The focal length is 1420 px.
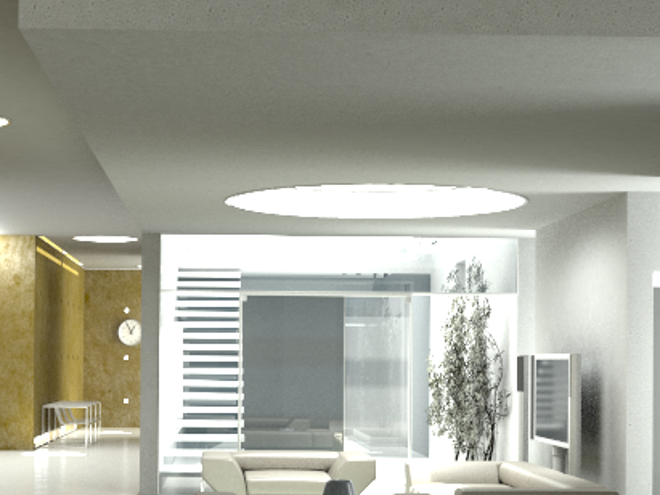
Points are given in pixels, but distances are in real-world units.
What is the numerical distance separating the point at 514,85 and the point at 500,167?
112 inches

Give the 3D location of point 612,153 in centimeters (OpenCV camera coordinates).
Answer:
(176, -58, 906)

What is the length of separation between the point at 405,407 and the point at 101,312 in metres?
15.8

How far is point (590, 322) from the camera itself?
11993 mm

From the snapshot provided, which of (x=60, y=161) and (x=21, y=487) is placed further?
(x=21, y=487)

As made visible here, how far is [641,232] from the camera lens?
1099cm

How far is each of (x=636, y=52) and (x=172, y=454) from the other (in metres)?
9.31

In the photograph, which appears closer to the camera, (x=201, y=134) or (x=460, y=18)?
(x=460, y=18)

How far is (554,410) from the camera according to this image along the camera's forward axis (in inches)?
480

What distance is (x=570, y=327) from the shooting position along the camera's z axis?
12.6 metres

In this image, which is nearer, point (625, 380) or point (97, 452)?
point (625, 380)

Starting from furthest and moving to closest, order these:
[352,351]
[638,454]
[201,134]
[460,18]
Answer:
[352,351]
[638,454]
[201,134]
[460,18]

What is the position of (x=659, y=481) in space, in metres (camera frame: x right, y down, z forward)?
(2.53, 1.80, 11.02)

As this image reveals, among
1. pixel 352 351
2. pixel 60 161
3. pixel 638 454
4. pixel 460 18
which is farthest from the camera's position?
pixel 352 351

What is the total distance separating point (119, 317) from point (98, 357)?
3.10 ft

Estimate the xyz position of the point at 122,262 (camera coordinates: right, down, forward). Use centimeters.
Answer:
(-404, 30, 2764)

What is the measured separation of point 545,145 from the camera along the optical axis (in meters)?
8.74

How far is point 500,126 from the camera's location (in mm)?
8035

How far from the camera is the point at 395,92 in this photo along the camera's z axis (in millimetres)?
7051

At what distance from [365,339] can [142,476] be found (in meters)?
2.70

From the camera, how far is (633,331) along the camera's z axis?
10930mm

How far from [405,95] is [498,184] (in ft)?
11.7

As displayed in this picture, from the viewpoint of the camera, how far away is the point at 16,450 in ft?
70.1
